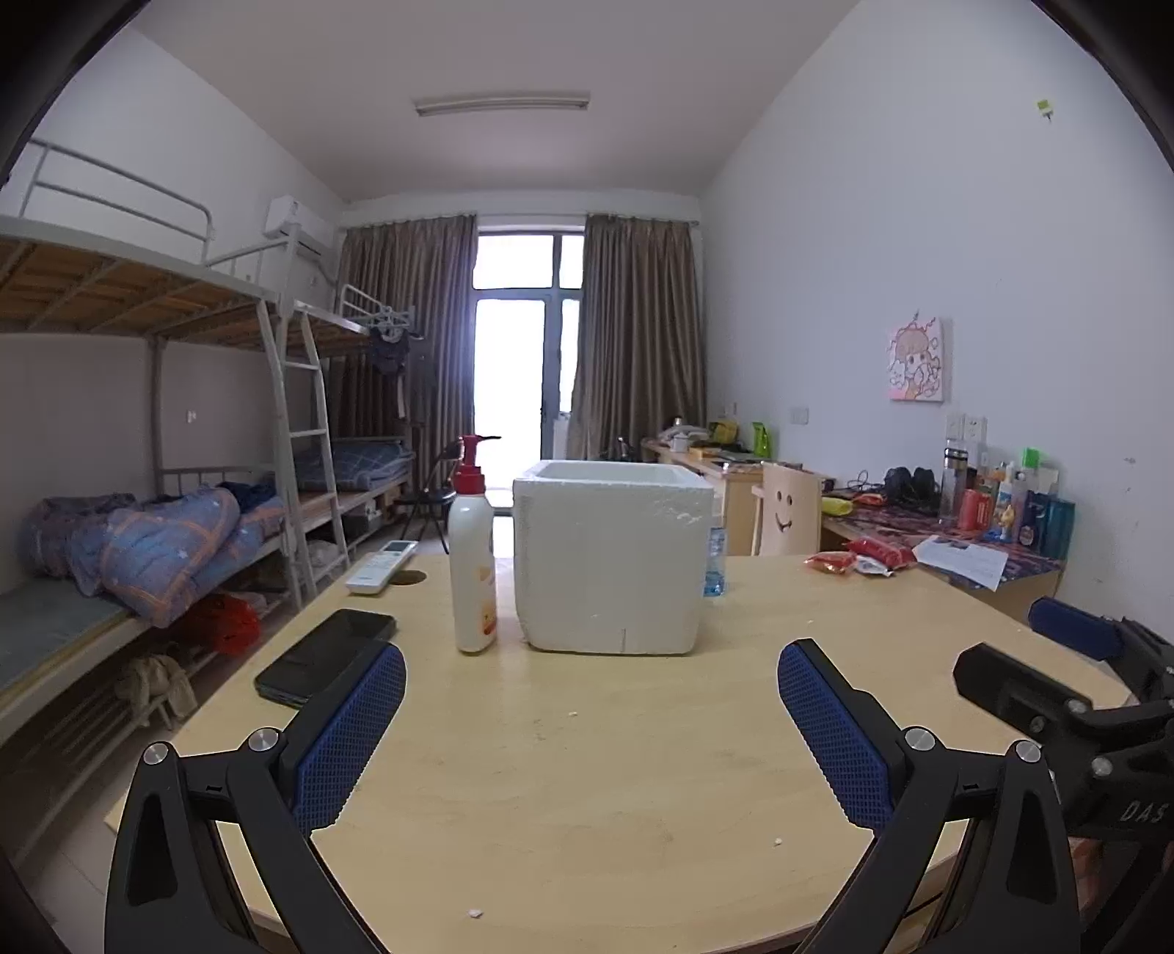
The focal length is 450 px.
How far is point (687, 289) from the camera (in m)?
3.567
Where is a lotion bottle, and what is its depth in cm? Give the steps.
Location: (472, 555)
Opposite edges: (470, 654), (474, 434)
Span in the image = sqrt((474 - 470)^2 + (654 - 434)^2) = 220 px
Actual span ≈ 20.1 cm
Distance = focal length * actual span / span in the image = 450 * 20.1 / 220 = 41.1 cm
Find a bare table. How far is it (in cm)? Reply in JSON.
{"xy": [588, 793], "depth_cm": 23.9}
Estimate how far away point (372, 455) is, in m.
3.163
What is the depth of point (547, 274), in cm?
364.6
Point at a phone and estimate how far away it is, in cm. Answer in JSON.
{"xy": [323, 657], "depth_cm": 34.0}
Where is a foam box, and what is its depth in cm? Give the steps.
Location: (613, 555)
Opposite edges: (514, 556), (708, 560)
Span in the image = sqrt((708 - 514)^2 + (560 - 556)^2) = 194 px
Actual span ≈ 17.0 cm
Distance = focal length * actual span / span in the image = 450 * 17.0 / 194 = 39.4 cm
